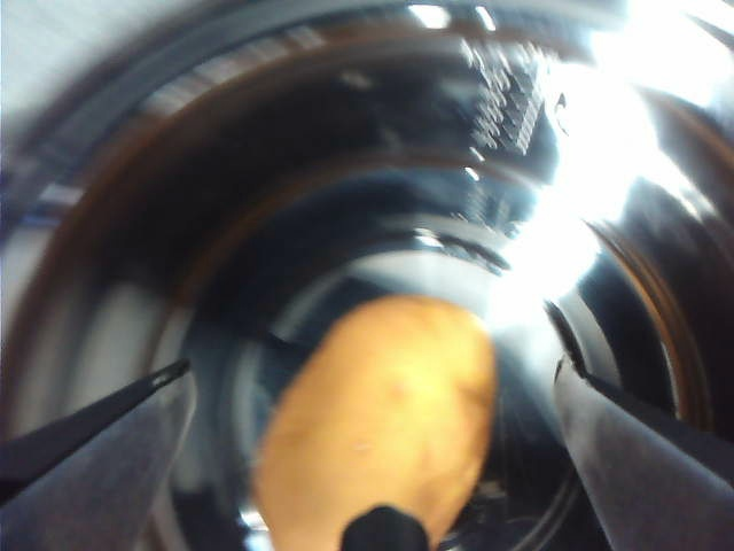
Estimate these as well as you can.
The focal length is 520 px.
(1) Work out how far the gripper fingertips are from the potato at pixel (x=377, y=424). Measure in inches. Just the number.
Solution: 0.5
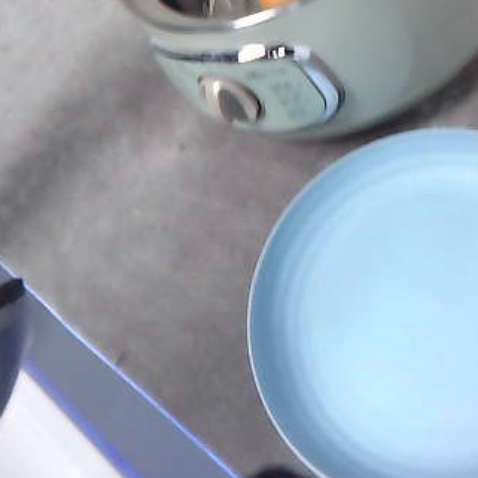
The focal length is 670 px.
(2) Work out how far the gripper fingertips are from the plate at pixel (x=443, y=317). Measure in inches. Just the number.
Solution: 9.9
